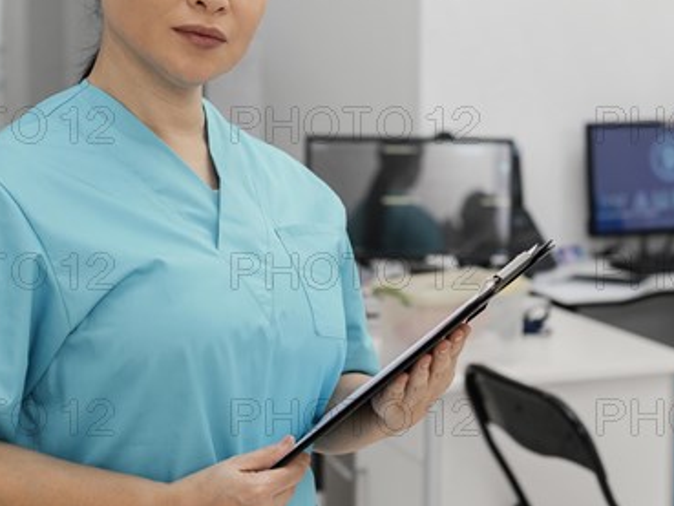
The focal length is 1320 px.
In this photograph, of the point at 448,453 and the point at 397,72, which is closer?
the point at 448,453

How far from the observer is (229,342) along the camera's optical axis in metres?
1.24

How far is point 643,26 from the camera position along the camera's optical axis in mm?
4131

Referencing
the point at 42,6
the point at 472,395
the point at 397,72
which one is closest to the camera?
the point at 472,395

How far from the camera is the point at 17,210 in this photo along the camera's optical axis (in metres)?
1.18

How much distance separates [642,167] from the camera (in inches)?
159

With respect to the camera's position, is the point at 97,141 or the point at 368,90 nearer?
the point at 97,141

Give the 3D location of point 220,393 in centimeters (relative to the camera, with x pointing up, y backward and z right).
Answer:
(-13, -125, -11)

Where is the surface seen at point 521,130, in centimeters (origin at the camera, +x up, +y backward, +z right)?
(38, -406, 57)

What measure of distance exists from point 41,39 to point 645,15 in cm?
443

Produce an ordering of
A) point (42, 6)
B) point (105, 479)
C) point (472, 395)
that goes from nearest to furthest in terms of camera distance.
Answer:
point (105, 479) → point (472, 395) → point (42, 6)

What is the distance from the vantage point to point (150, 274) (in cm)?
122

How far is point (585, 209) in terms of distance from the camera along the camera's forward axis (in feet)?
13.7

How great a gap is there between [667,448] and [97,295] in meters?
1.96

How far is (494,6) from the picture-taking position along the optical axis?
397 centimetres

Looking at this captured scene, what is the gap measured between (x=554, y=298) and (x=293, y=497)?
2.28m

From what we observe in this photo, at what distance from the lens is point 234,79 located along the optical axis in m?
4.06

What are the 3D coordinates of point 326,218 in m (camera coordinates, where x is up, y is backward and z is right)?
(0.04, -1.43, -0.01)

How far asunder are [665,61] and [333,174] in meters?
1.28

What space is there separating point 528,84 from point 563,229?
48 centimetres

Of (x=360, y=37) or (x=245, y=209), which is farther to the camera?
(x=360, y=37)

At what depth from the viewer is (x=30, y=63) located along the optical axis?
7.53 m

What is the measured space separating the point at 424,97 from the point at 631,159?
68 cm
